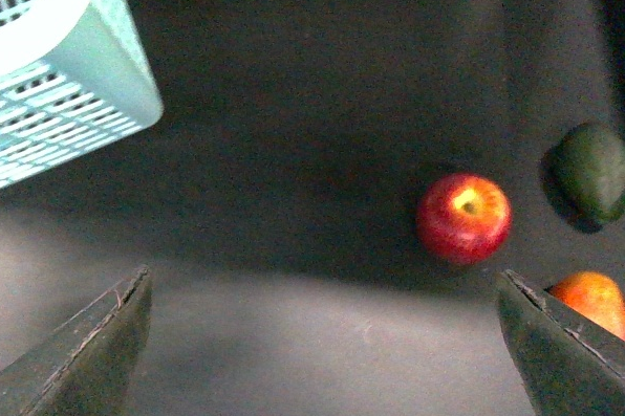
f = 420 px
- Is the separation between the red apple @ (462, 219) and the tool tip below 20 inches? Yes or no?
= Yes
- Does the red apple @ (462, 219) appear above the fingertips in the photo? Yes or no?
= Yes
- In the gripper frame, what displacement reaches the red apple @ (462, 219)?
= 5.7 inches right, 5.4 inches down and 9.1 inches forward
